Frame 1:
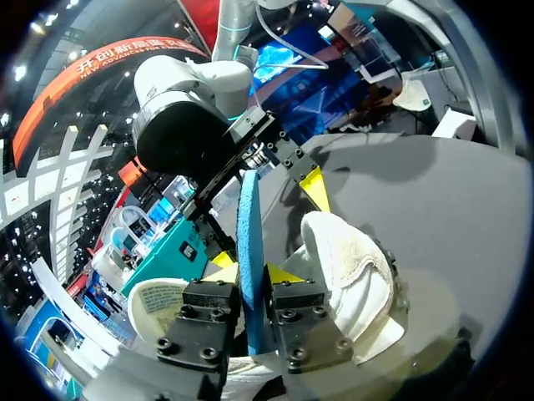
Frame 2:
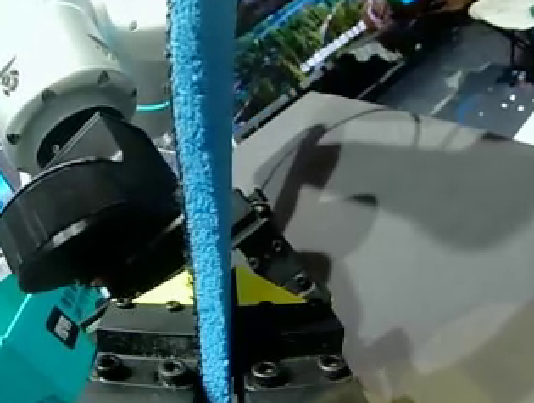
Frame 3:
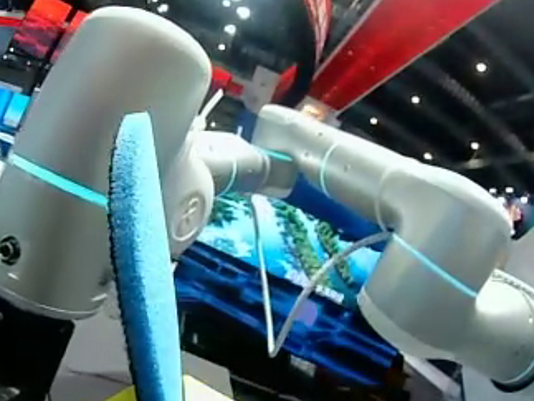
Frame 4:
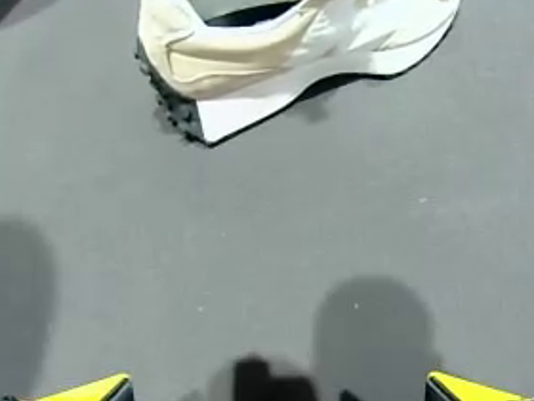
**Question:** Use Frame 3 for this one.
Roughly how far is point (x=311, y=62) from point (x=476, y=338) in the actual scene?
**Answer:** 230.1 inches or so.

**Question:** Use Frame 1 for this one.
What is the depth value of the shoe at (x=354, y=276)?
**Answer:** It's roughly 2.7 inches from the lens.

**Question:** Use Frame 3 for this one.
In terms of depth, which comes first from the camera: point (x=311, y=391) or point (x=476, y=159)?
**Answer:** Looks like point (x=311, y=391).

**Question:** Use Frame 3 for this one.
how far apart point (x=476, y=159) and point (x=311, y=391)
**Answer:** 216.4 inches or so.

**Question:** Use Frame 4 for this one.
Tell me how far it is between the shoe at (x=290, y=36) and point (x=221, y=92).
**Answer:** Approximately 2.5 inches.

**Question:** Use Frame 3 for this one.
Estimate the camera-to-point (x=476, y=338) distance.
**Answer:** 11.7 inches, roughly.

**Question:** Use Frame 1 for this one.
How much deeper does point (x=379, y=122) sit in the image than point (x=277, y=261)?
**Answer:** Something like 74.1 inches.

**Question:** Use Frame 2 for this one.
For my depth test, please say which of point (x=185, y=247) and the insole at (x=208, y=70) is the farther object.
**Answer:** Point (x=185, y=247) is further.

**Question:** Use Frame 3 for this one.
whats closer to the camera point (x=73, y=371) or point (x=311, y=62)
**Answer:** Point (x=73, y=371) is nearer.

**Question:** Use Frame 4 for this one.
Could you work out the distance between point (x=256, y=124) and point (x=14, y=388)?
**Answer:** My estimate is 10.8 inches.

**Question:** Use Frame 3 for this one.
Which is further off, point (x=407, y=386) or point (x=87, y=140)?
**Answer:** I think point (x=407, y=386).

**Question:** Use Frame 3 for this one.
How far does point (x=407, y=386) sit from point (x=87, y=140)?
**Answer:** Roughly 188.1 inches in a straight line.

